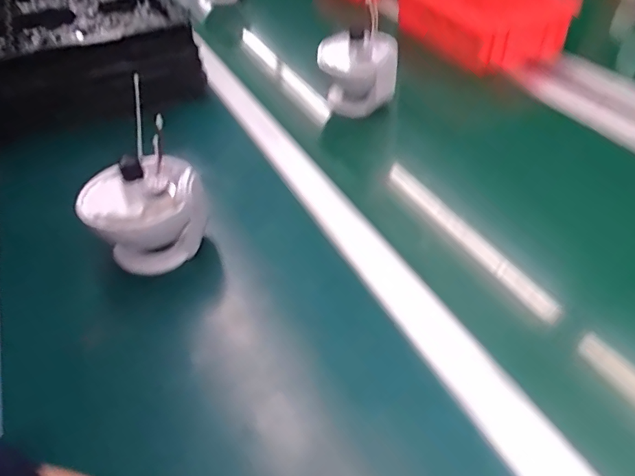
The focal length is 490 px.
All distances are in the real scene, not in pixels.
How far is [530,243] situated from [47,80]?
3.211 ft

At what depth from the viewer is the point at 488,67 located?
0.817m

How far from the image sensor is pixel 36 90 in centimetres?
64.2

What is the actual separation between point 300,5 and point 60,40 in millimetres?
711

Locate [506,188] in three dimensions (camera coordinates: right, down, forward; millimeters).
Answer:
(407, -107, 1046)

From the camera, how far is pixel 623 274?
3.476 feet

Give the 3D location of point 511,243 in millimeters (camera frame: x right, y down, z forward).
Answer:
(439, 13, 1102)

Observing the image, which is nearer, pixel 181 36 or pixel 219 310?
pixel 219 310

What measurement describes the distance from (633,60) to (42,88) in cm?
109.2

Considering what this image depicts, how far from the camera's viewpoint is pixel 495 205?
3.529ft

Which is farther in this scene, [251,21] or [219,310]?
[251,21]

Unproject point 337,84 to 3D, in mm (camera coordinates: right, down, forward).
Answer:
(31, -242, 769)

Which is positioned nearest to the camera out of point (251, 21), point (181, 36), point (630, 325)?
point (181, 36)

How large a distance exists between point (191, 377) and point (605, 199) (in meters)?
0.943

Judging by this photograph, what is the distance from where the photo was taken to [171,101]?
792mm

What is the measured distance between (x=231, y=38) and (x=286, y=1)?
0.175 metres

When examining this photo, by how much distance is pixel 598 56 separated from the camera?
136.6 centimetres

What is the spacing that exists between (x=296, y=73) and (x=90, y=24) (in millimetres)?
757

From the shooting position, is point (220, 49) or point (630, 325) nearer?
point (630, 325)

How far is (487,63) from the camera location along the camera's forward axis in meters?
0.811

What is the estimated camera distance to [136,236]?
0.482 m

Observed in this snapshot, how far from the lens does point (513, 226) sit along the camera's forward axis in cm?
108.6

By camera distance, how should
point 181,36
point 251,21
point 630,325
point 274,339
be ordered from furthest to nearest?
point 251,21
point 630,325
point 181,36
point 274,339
